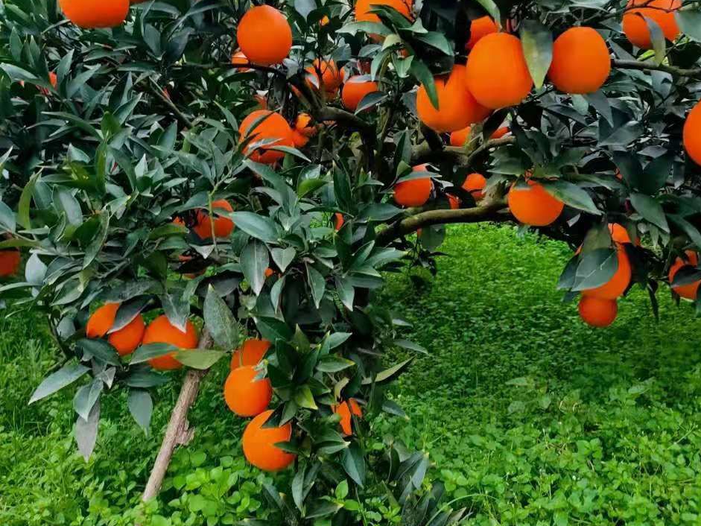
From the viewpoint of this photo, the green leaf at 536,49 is 0.814 metres away.
